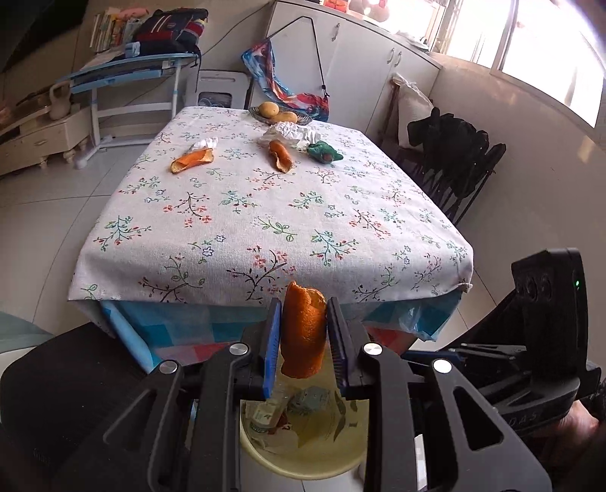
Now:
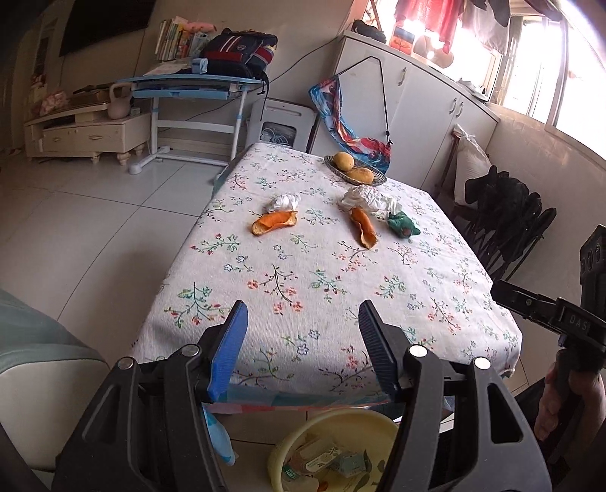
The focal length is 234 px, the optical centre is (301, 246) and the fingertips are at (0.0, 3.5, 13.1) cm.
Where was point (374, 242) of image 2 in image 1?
[290, 167]
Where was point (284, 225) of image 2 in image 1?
[201, 162]
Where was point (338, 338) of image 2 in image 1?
[244, 240]
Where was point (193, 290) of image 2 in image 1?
[117, 221]
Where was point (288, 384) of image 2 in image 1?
[203, 293]
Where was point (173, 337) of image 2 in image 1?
[101, 262]
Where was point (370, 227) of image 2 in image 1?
[286, 155]
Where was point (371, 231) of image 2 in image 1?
[287, 157]
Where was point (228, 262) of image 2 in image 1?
[149, 196]
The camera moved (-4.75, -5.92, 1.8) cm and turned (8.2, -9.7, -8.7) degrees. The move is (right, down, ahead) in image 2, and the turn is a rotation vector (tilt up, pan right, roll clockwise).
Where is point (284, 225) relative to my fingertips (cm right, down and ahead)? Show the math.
In image 1: (201, 162)
Lens distortion: too large to triangulate
Depth by eye ≈ 29.4 cm
Right of the camera = (x - centre x) * depth / focal length = (284 - 301) * 29.4 / 234 = -2.1 cm
Down from the camera = (y - centre y) * depth / focal length = (225 - 246) * 29.4 / 234 = -2.6 cm
Offset = (right, down, depth) - fingertips = (-2.1, -2.6, 29.4) - (0.0, 3.5, 13.1) = (-2.1, -6.1, 16.3) cm
Between the fingers? no
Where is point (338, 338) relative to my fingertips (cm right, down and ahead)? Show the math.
In image 1: (244, 240)
Lens distortion: too large to triangulate
Depth by eye ≈ 18.7 cm
Right of the camera ≈ 3.1 cm
Down from the camera ≈ 7.8 cm
Offset = (right, down, depth) - fingertips = (3.1, 7.8, 18.7) - (0.0, 3.5, 13.1) = (3.1, 4.3, 5.6) cm
Between the fingers? no
